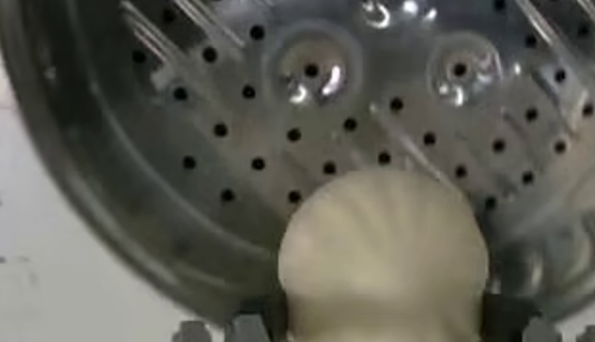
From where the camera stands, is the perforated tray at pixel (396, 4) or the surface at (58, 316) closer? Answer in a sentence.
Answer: In the depth comparison of the perforated tray at pixel (396, 4) and the surface at (58, 316), the closer one is the perforated tray at pixel (396, 4).
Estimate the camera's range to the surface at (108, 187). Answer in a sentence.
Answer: The z-distance from the camera to the surface at (108, 187) is 26.0 centimetres.
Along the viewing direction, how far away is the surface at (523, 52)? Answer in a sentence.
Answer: Along the camera's viewing axis, the surface at (523, 52) is 29.8 centimetres out.
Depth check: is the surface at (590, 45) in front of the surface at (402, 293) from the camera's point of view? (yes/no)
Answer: no
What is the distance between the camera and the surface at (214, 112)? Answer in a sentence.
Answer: In this image, the depth of the surface at (214, 112) is roughly 30.6 centimetres.
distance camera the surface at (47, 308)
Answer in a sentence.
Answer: The distance from the camera to the surface at (47, 308) comes out to 50.0 centimetres.
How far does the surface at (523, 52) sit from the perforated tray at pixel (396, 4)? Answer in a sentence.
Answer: Taking depth into account, the perforated tray at pixel (396, 4) and the surface at (523, 52) are 6.8 centimetres apart.
